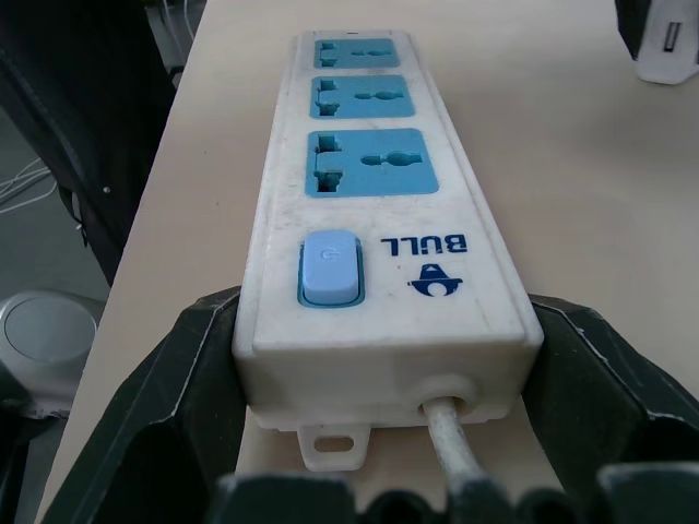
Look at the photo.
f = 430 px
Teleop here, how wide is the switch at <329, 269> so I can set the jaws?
1.2 cm
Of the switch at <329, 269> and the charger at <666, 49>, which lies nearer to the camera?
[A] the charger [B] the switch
[B] the switch
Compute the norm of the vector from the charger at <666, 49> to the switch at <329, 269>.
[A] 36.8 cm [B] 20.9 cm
[B] 20.9 cm
